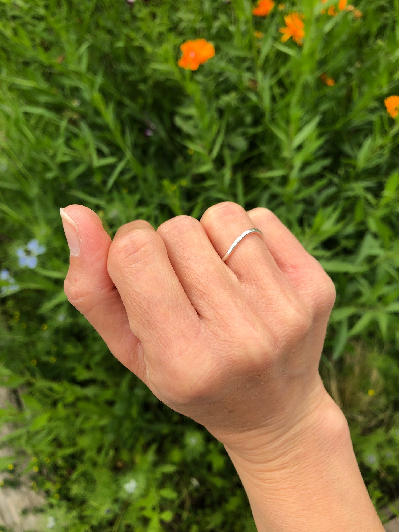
The estimated depth of the silver ring from the camera is 6.1 inches.
In this image, the depth of point (239, 234) is roughly 6.1 inches.
Point (232, 248) appears at a camera distance of 6.1 inches.
Relative to the camera, point (216, 302) sits at a depth of 5.6 inches.
Measured from the camera, point (166, 367) is 5.4 inches away.
